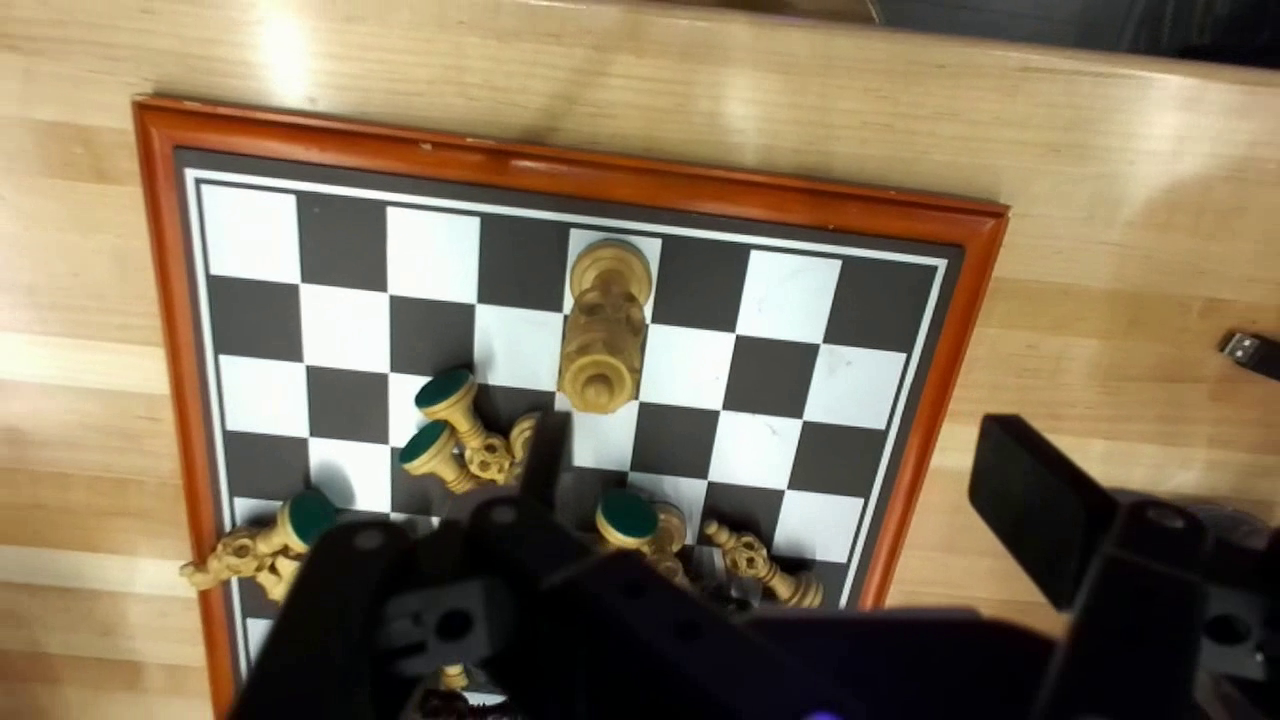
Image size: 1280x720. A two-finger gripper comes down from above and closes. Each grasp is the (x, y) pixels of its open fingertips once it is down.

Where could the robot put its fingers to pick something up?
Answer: [[223, 506], [311, 586]]

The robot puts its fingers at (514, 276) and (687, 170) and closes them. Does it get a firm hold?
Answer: No

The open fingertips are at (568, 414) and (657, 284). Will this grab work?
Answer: Yes

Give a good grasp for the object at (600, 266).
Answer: [[536, 319], [671, 347]]

